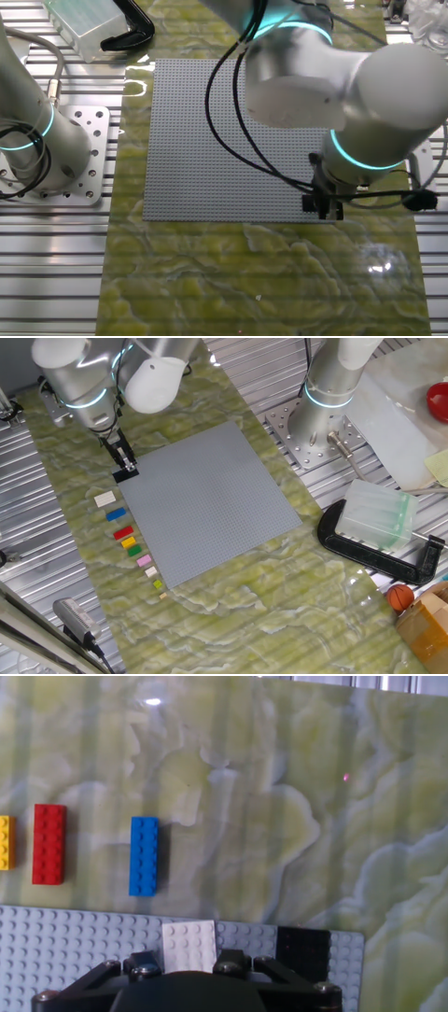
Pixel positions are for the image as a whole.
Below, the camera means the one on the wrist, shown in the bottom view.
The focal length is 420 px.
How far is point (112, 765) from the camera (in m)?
0.259
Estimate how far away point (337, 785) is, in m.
0.266
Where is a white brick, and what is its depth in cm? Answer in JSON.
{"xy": [190, 947], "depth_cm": 24.3}
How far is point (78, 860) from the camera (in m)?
0.259
